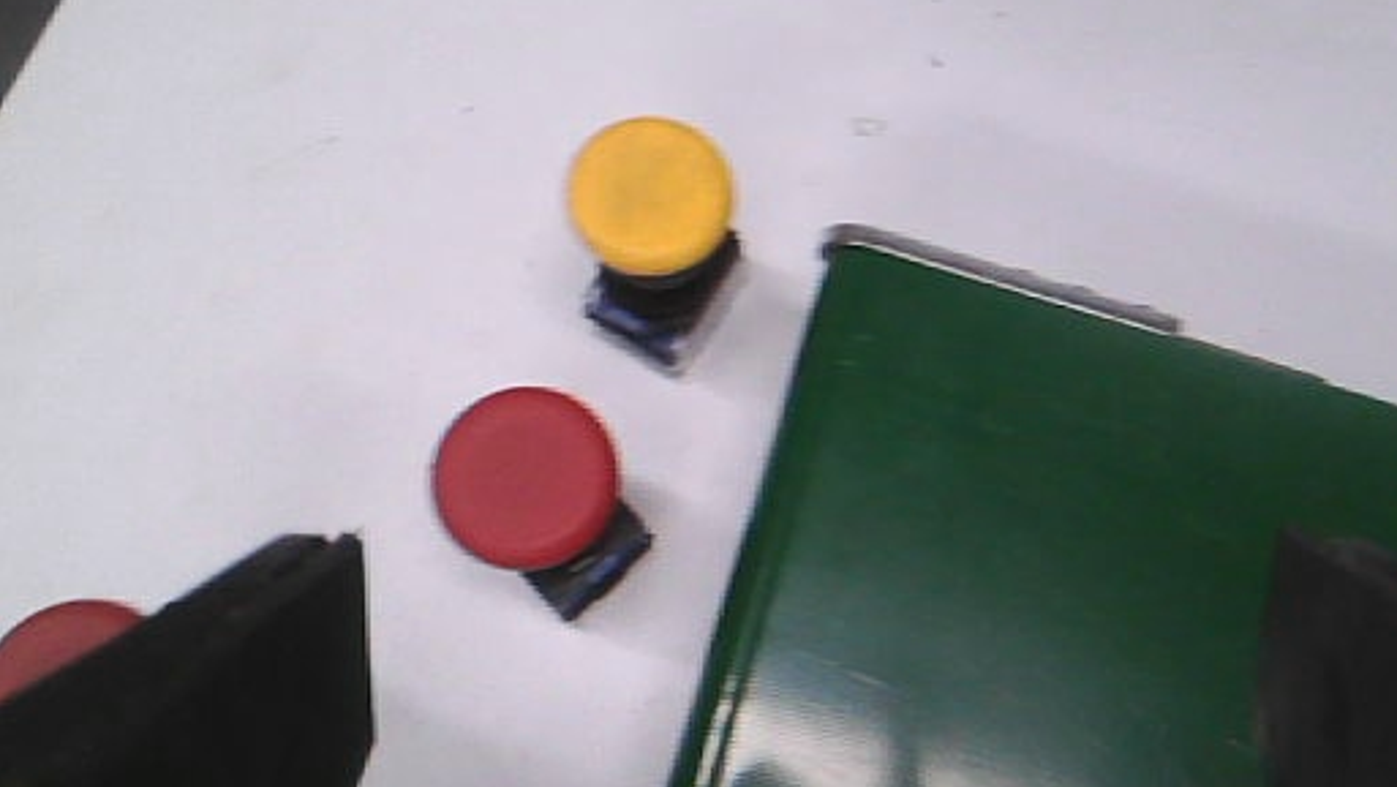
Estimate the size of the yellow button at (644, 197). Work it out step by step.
Real size ≈ 3.6 cm
Edges: (570, 197), (731, 197)
Size in pixels = 731 - 570 = 161 px
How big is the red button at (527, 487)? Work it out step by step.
Real size ≈ 3.8 cm
Edges: (508, 389), (543, 568)
Size in pixels = √((543 - 508)² + (568 - 389)²) = 182 px
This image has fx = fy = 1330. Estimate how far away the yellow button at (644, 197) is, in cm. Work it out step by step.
Distance from the camera = focal length · real size / size in pixels = 1330 · 3.6 / 161 = 29.7 cm
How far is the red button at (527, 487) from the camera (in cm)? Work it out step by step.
Distance from the camera = focal length · real size / size in pixels = 1330 · 3.8 / 182 = 27.8 cm
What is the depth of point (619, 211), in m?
0.297
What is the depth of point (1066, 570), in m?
0.277
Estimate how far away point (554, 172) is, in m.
0.377
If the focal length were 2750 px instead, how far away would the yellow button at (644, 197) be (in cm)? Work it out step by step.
Distance from the camera = focal length · real size / size in pixels = 2750 · 3.6 / 161 = 61.5 cm
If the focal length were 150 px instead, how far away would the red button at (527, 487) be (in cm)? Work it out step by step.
Distance from the camera = focal length · real size / size in pixels = 150 · 3.8 / 182 = 3.1 cm
